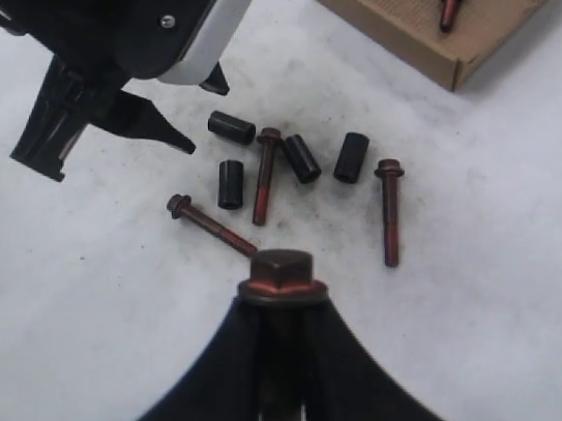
Quick one: depth of point (271, 52)?
A. 65.1in B. 16.3in C. 32.6in

B. 16.3in

what depth is point (344, 192) at
A. 14.4in B. 8.9in

A. 14.4in

At what distance from the camera does point (540, 25) appear?
A. 4.8in B. 8.5in C. 15.0in D. 2.7in

C. 15.0in

Please tell me the depth of point (13, 27) as seen from the camera.
A. 8.4in B. 24.1in C. 14.3in

A. 8.4in

distance camera point (463, 324)
A. 26.2in B. 12.7in

B. 12.7in

Depth to point (523, 221), please.
A. 19.0in B. 13.2in

B. 13.2in

Compute the depth of point (423, 209) in camera coordinates.
A. 5.0in B. 8.3in C. 13.8in D. 3.0in

C. 13.8in

